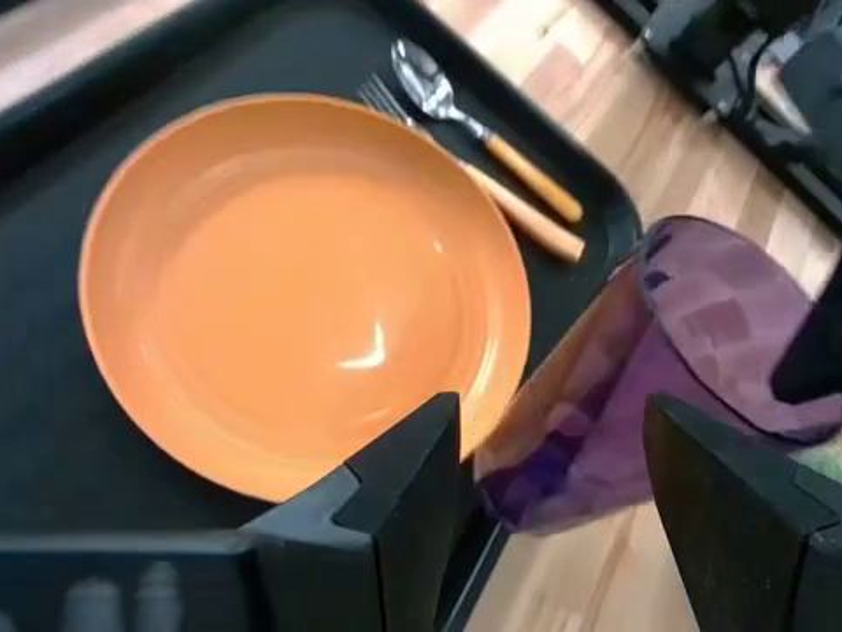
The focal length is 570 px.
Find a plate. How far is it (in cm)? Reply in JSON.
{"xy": [302, 280], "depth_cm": 35.0}
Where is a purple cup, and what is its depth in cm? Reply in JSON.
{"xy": [688, 325], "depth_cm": 23.1}
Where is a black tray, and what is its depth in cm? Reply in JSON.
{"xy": [57, 471], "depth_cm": 26.8}
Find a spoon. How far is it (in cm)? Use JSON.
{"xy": [423, 79], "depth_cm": 43.1}
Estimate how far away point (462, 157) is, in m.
0.444
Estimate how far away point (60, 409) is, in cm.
27.6
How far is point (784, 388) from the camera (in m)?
0.214
